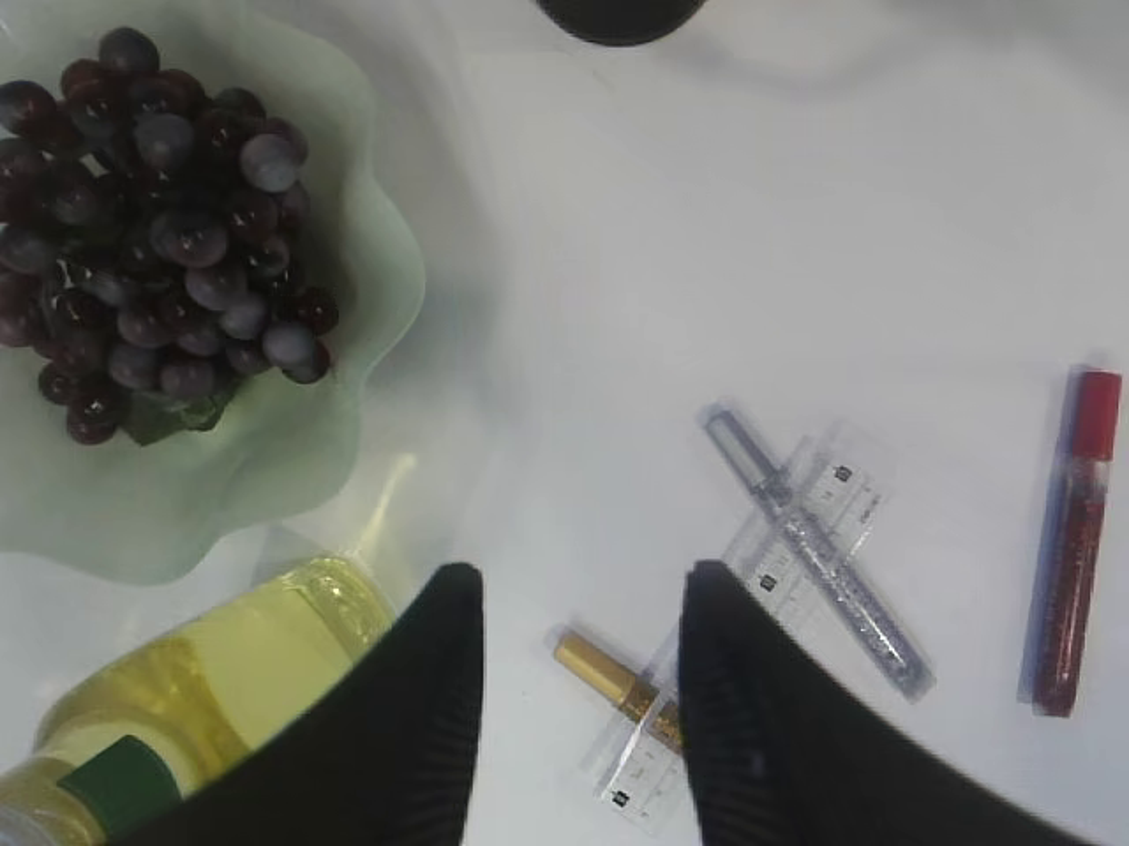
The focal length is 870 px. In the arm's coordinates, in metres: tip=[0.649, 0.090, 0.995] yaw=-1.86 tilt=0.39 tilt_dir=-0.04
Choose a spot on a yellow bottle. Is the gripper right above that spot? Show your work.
Yellow bottle: at (212, 679)
Spot straight below the gripper: (629, 480)
Offset right in the picture: about -0.109 m
Offset up in the picture: about -0.045 m
Picture right, in the arm's axes = (cos(yaw), sin(yaw)) = (cos(-1.86), sin(-1.86)) = (-0.285, -0.958)
Picture up, in the arm's axes = (-sin(yaw), cos(yaw)) = (0.958, -0.285)
Move = offset right * picture right + offset up * picture up = -0.109 * (-0.285, -0.958) + (-0.045) * (0.958, -0.285) = (-0.012, 0.117) m
Goal = tip + move = (0.649, 0.090) + (-0.012, 0.117) = (0.637, 0.207) m
Length of the move = sqrt((-0.012)^2 + 0.117^2) = 0.118 m
Lined up (within 0.02 m)? 0.118 >= 0.02, so no
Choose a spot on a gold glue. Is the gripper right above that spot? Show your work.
Gold glue: at (618, 679)
Spot straight below the gripper: (629, 480)
Offset right in the picture: about -0.003 m
Offset up in the picture: about -0.076 m
Picture right, in the arm's axes = (cos(yaw), sin(yaw)) = (cos(-1.86), sin(-1.86)) = (-0.285, -0.958)
Picture up, in the arm's axes = (-sin(yaw), cos(yaw)) = (0.958, -0.285)
Move = offset right * picture right + offset up * picture up = -0.003 * (-0.285, -0.958) + (-0.076) * (0.958, -0.285) = (-0.072, 0.025) m
Goal = tip + move = (0.649, 0.090) + (-0.072, 0.025) = (0.577, 0.115) m
Length of the move = sqrt((-0.072)^2 + 0.025^2) = 0.076 m
Lined up (within 0.02 m)? 0.076 >= 0.02, so no
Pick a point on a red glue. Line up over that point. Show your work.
Red glue: at (1069, 540)
Spot straight below the gripper: (629, 480)
Offset right in the picture: about 0.163 m
Offset up in the picture: about -0.017 m
Picture right, in the arm's axes = (cos(yaw), sin(yaw)) = (cos(-1.86), sin(-1.86)) = (-0.285, -0.958)
Picture up, in the arm's axes = (-sin(yaw), cos(yaw)) = (0.958, -0.285)
Move = offset right * picture right + offset up * picture up = 0.163 * (-0.285, -0.958) + (-0.017) * (0.958, -0.285) = (-0.063, -0.151) m
Goal = tip + move = (0.649, 0.090) + (-0.063, -0.151) = (0.586, -0.061) m
Length of the move = sqrt((-0.063)^2 + (-0.151)^2) = 0.164 m
Already lined up (within 0.02 m)? 0.164 >= 0.02, so no
